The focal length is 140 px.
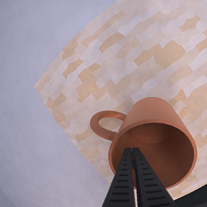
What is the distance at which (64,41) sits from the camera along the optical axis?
0.750 ft

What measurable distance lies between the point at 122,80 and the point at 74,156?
0.190 m

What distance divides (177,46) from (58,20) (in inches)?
8.80

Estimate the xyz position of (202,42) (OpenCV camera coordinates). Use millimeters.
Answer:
(147, -94, 153)

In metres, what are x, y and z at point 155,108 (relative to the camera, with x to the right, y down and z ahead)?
(0.050, 0.005, 0.125)

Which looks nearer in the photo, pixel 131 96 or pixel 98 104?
pixel 131 96

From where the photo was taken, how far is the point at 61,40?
0.230 meters

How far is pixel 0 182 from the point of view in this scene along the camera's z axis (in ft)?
1.774

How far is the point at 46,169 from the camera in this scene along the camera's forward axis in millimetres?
321

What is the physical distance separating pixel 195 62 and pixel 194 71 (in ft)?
0.050

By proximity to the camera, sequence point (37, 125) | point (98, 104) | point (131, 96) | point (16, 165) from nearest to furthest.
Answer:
point (131, 96), point (98, 104), point (37, 125), point (16, 165)

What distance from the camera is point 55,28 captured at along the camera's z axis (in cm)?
23.0

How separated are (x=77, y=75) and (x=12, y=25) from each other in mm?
265

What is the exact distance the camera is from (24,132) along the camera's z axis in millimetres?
318

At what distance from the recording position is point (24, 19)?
0.254m

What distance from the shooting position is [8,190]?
522 mm

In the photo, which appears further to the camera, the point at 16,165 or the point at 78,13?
the point at 16,165
